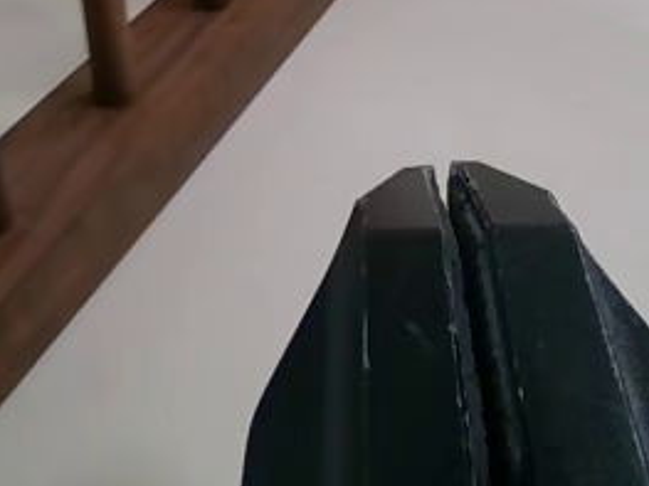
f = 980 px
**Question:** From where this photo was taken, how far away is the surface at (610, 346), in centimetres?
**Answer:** 7.0 cm

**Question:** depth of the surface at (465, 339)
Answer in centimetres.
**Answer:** 7.1 cm

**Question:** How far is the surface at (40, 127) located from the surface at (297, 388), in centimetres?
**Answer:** 11.3 cm

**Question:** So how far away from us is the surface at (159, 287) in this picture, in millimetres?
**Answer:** 170 mm

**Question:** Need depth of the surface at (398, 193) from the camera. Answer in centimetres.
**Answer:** 8.6 cm

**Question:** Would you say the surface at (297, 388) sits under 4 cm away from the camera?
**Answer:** No

